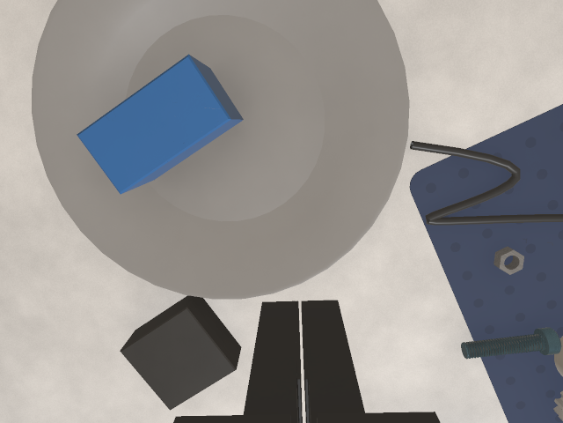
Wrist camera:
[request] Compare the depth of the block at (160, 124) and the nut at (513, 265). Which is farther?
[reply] the nut
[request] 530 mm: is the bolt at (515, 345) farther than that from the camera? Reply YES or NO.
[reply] NO
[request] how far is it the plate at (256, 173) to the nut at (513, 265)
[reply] 193 mm
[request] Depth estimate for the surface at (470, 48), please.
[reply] 261 mm
